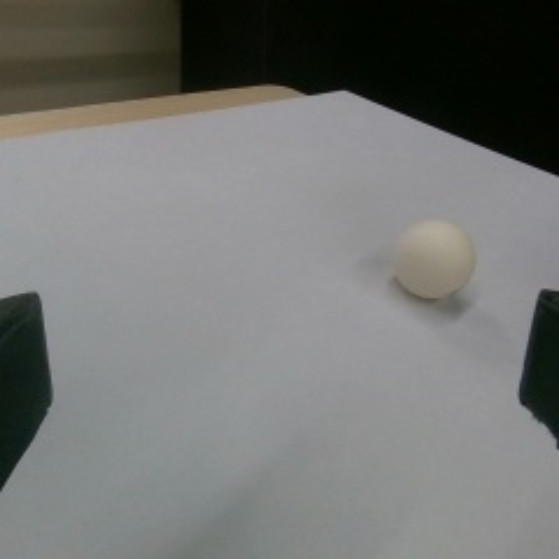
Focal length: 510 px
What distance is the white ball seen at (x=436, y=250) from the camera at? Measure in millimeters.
The camera is 241 millimeters from the white ball seen at (x=436, y=250).
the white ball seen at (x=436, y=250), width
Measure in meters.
That'd be about 0.036 meters.
